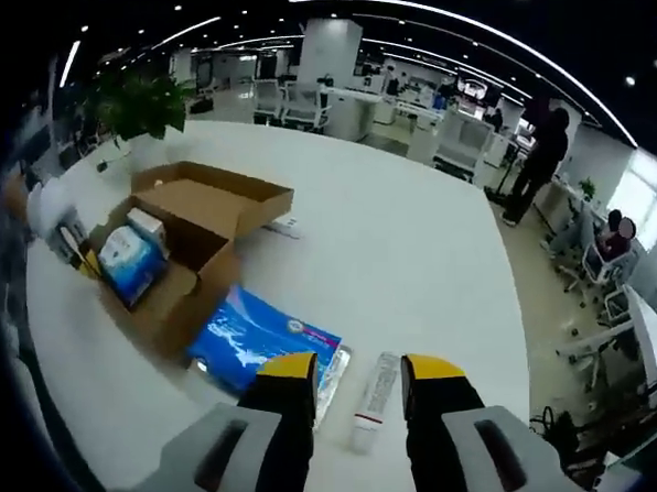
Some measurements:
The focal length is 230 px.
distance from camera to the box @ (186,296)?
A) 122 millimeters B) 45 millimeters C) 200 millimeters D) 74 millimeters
C)
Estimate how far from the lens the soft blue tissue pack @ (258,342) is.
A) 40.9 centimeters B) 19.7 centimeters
B)
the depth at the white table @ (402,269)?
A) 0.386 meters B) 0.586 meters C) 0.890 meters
A)
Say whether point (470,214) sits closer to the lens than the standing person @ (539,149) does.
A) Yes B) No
A)
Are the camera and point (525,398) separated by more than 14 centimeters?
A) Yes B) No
A)
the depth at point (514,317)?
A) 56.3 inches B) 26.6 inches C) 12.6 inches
C)
